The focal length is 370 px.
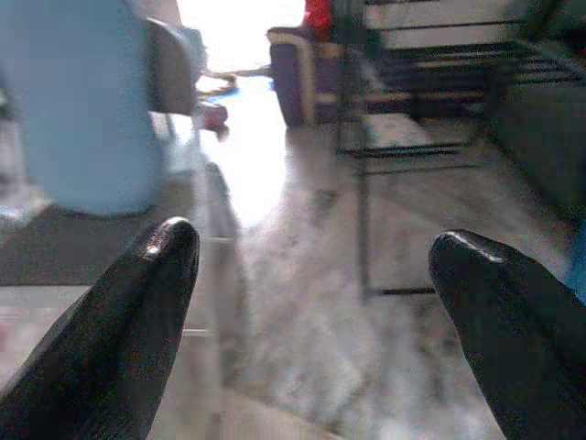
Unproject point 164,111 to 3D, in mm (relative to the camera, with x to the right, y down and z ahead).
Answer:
(-259, -213, 731)

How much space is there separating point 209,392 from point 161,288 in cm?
87.8

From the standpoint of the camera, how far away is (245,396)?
2.742ft

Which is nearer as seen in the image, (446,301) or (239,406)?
(446,301)

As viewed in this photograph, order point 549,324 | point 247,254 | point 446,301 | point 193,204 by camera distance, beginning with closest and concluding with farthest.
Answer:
point 549,324
point 446,301
point 193,204
point 247,254

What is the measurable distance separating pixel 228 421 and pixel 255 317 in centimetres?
26.1

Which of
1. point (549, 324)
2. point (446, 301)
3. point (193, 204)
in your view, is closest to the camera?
point (549, 324)

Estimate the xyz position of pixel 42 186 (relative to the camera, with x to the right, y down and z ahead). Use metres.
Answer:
(-0.503, -0.065, 0.734)

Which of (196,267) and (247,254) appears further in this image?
(247,254)

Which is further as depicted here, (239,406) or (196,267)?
(239,406)

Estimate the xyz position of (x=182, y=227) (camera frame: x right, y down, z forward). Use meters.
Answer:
(-0.028, 0.002, 0.091)

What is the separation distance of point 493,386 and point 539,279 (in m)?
0.024

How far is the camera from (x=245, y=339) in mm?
942

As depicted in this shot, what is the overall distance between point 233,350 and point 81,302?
919mm

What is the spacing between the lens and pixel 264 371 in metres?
0.876

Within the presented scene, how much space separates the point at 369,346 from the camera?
0.905m

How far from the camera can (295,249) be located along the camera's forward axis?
1.184 m

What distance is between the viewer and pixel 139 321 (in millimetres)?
65

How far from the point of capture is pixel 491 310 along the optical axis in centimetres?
7.5

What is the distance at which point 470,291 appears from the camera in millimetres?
83

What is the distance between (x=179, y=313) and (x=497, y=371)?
0.227 feet

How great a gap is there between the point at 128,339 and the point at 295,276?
1045 millimetres

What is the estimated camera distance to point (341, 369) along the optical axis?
2.839ft
